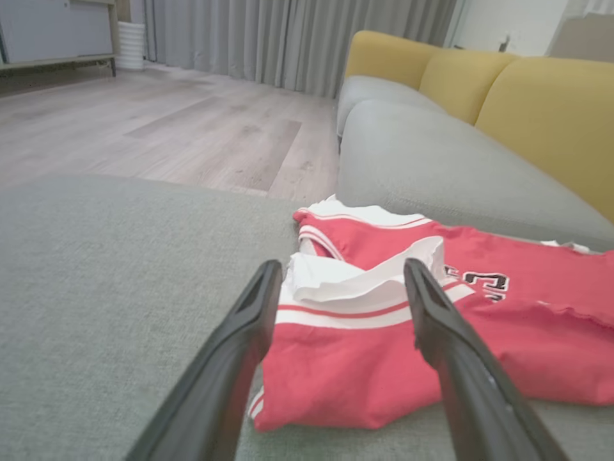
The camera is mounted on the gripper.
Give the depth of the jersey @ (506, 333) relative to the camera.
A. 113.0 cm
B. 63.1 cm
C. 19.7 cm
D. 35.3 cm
C
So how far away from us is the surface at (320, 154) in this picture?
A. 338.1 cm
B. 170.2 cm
B
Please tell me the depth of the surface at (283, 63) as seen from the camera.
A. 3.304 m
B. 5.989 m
A
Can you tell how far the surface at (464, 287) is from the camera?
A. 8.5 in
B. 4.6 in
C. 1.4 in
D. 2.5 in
A
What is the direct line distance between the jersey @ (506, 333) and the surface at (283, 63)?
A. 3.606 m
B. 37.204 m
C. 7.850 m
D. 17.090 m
A
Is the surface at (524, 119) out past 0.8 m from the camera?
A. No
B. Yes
B
